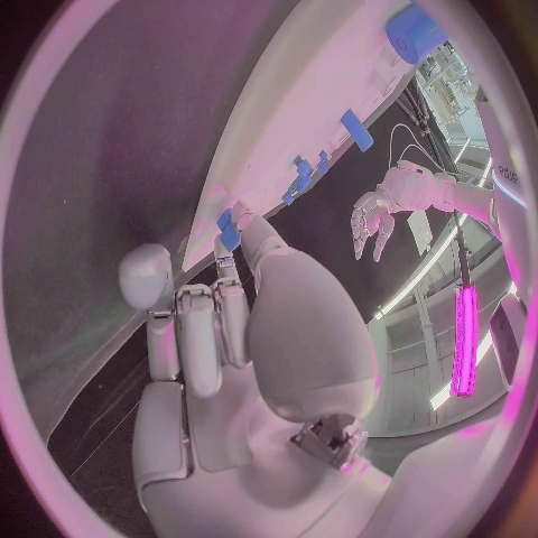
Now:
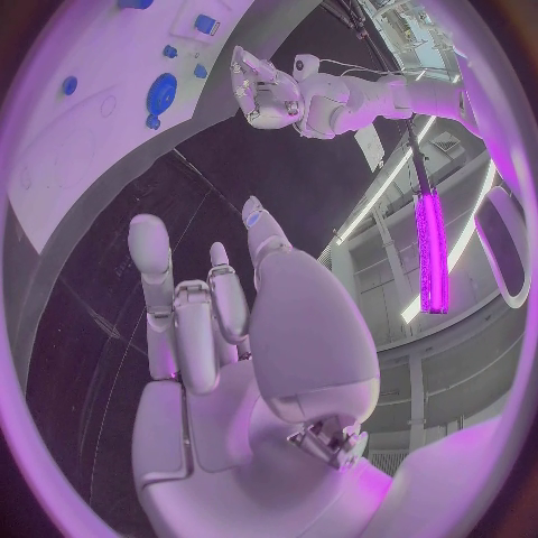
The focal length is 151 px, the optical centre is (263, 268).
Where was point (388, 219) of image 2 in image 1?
[428, 299]
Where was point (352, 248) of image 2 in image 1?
[389, 324]
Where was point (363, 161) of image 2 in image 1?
[413, 244]
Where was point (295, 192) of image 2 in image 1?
[349, 265]
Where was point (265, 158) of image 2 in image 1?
[328, 229]
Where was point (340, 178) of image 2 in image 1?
[390, 259]
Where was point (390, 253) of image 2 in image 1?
[427, 336]
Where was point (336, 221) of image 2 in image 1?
[382, 298]
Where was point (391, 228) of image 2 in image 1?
[430, 309]
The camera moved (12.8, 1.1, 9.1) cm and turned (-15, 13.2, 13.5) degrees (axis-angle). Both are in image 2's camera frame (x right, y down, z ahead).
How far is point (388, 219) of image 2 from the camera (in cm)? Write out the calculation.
Match in image 1: (428, 299)
Lens distortion: too large to triangulate
Depth by eye ~ 250.2 cm
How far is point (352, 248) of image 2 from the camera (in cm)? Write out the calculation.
Match in image 1: (389, 324)
Lens distortion: too large to triangulate
Depth by eye ~ 293.1 cm
